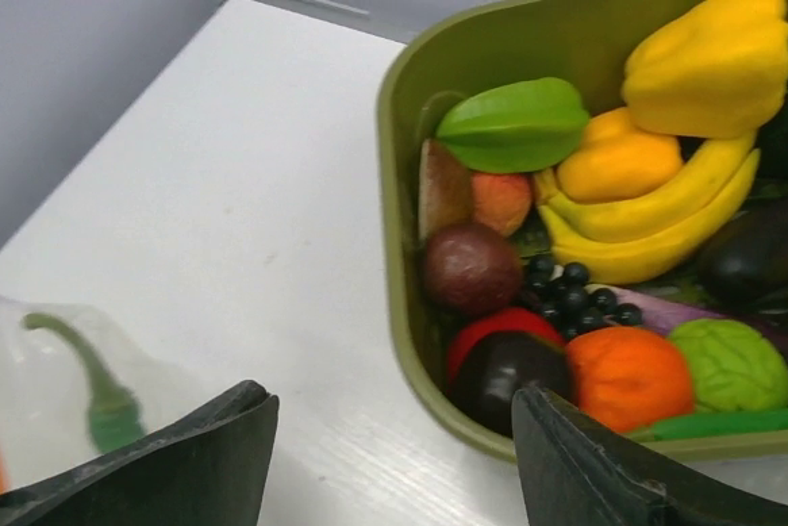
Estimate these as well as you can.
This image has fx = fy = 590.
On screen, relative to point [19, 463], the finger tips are higher.
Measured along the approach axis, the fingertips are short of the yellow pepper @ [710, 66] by 233 mm.
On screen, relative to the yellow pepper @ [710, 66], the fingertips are lower.
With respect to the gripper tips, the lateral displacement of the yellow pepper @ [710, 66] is 174 mm right.
